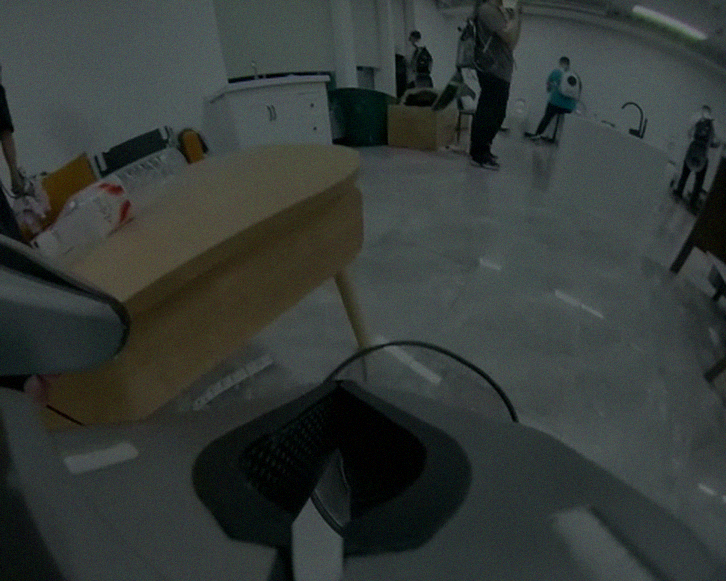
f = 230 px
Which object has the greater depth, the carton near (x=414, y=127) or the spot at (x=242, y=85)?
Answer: carton near (x=414, y=127)
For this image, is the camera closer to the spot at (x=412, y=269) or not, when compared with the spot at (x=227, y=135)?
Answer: yes
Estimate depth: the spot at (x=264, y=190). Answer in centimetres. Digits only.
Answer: 20.9
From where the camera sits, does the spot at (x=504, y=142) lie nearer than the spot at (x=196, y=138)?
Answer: no
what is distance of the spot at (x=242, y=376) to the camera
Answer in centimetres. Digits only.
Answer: 51.8
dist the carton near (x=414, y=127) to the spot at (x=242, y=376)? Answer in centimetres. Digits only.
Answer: 260.2
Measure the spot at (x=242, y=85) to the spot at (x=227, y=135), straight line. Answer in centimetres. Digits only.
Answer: 42.4
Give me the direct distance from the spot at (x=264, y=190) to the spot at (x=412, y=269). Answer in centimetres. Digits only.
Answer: 65.2
